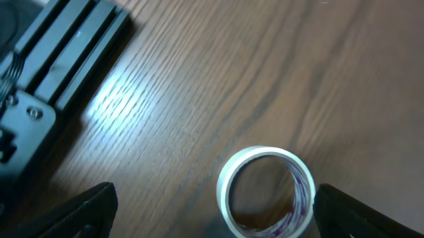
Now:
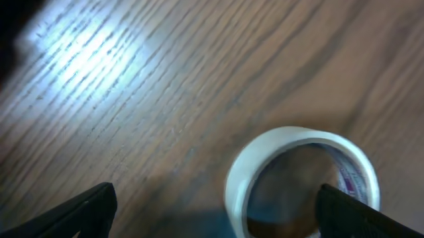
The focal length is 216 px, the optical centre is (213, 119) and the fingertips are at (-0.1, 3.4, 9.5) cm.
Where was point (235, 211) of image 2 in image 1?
[222, 206]
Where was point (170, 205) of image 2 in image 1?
[181, 208]
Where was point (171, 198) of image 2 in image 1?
[181, 203]
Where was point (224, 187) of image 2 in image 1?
[215, 192]
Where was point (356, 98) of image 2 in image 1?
[296, 123]
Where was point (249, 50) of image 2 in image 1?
[220, 102]
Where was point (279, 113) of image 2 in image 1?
[245, 138]
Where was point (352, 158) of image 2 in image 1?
[294, 164]
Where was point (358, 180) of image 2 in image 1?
[303, 180]
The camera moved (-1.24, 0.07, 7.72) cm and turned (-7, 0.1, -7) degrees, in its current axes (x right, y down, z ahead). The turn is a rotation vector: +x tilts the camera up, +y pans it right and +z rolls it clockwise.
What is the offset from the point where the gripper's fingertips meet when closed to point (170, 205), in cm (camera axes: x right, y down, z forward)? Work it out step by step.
In image 1: (181, 208)
Lens distortion: small
Corrected for the turn = (181, 208) rotated by (7, -0.1, 7) degrees = (173, 174)
Shift in y = 174 - 205 = -31 px
Pixels from centre = 174 - 119 = 55 px
Depth = (focal length * move down - pixels from centre * move ahead) / shift = (216 * 0.07 - 55 * 7.72) / (-31) = (15.12 - 424.6) / (-31) = -409.48 / (-31) = 13.2 cm
Right of the camera = (x - centre x) * depth / focal length = (170 - 213) * 13.2 / 216 = -2.6 cm
Down from the camera = (y - centre y) * depth / focal length = (205 - 119) * 13.2 / 216 = 5.3 cm
From the fingertips = (right, down, depth) - fingertips = (-2.6, 5.3, 13.2) - (-0.1, 3.4, 9.5) = (-2.5, 1.9, 3.7) cm
Would closing now pinch that exact spot? no
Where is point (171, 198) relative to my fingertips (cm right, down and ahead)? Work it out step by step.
In image 1: (181, 203)
Lens distortion: small
Corrected for the turn = (181, 203) rotated by (7, -0.1, 7) degrees = (174, 170)
Shift in y = 170 - 198 = -28 px
Pixels from centre = 170 - 119 = 51 px
Depth = (focal length * move down - pixels from centre * move ahead) / shift = (216 * 0.07 - 51 * 7.72) / (-28) = (15.12 - 393.72) / (-28) = -378.6 / (-28) = 13.5 cm
Right of the camera = (x - centre x) * depth / focal length = (171 - 213) * 13.5 / 216 = -2.6 cm
Down from the camera = (y - centre y) * depth / focal length = (198 - 119) * 13.5 / 216 = 4.9 cm
From the fingertips = (right, down, depth) - fingertips = (-2.6, 4.9, 13.5) - (-0.1, 3.4, 9.5) = (-2.5, 1.5, 4.0) cm
Would closing now pinch that exact spot? no
